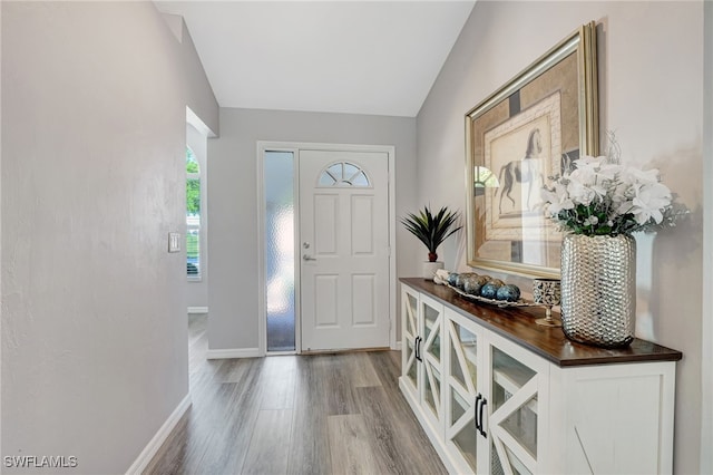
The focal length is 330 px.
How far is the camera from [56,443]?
1.09 m

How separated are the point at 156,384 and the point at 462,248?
206 centimetres

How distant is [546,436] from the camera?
97 centimetres

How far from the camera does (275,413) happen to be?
2141 mm

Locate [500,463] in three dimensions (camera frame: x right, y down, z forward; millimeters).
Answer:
(539, 842, 1241)

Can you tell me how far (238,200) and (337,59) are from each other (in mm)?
1460

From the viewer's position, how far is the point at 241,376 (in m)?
2.69

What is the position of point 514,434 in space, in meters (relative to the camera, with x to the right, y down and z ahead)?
(0.56, 0.69, 1.17)

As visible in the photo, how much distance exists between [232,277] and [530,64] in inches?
107

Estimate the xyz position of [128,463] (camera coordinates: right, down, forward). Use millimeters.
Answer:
(-1040, 1030, 1518)

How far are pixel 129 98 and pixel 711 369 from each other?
93.1 inches

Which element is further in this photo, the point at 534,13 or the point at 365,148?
the point at 365,148

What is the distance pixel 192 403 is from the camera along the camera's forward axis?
2279mm

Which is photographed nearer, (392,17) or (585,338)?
(585,338)

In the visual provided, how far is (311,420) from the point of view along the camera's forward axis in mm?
2049

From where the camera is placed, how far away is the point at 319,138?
10.3 ft

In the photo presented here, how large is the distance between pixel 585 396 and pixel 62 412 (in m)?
1.66

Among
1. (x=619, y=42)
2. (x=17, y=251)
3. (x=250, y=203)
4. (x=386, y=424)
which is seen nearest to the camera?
(x=17, y=251)

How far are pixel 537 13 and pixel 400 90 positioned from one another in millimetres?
1455

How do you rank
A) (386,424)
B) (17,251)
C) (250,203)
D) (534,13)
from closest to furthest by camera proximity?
1. (17,251)
2. (534,13)
3. (386,424)
4. (250,203)

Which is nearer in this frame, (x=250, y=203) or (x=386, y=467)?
(x=386, y=467)

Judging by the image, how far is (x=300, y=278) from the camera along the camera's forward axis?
3.15 metres

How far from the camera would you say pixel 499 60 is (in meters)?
1.88
